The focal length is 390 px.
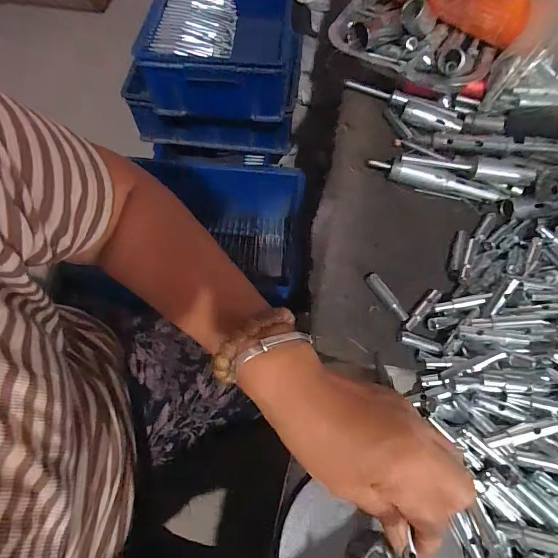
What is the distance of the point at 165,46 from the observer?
789mm

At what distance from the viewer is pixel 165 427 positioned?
1.514 feet

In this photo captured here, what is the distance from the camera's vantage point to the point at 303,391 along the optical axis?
0.839 ft

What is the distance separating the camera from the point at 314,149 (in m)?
1.344

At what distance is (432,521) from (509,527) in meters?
0.083

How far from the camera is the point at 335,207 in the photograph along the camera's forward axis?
39.3cm

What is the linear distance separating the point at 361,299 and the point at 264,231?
1.352ft

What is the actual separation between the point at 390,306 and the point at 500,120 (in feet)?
0.885

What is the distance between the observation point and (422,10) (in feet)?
1.340

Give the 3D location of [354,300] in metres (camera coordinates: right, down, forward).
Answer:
(0.069, 0.020, 0.361)

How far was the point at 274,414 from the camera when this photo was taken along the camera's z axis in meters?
0.262

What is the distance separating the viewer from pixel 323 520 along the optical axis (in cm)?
27.4

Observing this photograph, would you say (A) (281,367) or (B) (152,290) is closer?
(A) (281,367)

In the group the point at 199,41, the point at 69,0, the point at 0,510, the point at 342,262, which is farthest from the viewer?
the point at 69,0

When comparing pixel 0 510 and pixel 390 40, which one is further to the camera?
pixel 390 40

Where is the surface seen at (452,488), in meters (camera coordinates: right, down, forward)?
(0.106, 0.128, 0.241)

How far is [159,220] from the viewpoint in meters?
0.320

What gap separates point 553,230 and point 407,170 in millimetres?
152

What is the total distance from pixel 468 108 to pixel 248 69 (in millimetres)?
438

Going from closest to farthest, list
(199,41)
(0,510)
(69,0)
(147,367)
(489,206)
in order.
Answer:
(0,510) → (489,206) → (147,367) → (199,41) → (69,0)

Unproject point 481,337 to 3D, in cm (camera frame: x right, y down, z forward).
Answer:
(16.3, 4.7, 31.7)

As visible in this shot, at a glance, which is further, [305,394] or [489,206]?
[489,206]

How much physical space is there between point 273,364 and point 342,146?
26.4 cm
